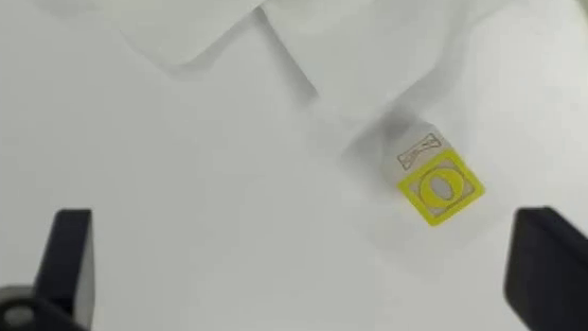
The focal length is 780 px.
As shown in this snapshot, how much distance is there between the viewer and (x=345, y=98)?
0.361 meters

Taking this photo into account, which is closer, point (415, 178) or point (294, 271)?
point (415, 178)

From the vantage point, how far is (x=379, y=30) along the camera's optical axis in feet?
1.178

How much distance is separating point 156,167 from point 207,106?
0.133 feet

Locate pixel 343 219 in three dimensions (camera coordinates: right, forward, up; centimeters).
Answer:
(2.4, 40.6, -2.7)

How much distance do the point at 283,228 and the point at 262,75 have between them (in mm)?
82

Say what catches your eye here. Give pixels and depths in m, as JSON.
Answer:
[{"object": "block", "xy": [441, 185], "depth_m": 0.372}]

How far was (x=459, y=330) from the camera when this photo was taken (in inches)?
17.39

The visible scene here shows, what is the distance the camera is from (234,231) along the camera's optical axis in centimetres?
40.1

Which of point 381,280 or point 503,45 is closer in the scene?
point 503,45

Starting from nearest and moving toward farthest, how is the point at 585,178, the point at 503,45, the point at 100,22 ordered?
the point at 100,22 < the point at 503,45 < the point at 585,178

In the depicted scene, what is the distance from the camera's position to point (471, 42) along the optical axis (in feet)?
1.241

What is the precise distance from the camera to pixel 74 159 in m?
0.374

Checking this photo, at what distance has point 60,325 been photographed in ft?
0.365

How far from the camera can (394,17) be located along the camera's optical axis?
0.359 meters

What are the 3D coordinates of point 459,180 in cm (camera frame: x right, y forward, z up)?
(7.3, 37.2, -0.7)

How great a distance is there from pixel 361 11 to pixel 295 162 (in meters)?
0.081

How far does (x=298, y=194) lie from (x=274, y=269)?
4.4 cm
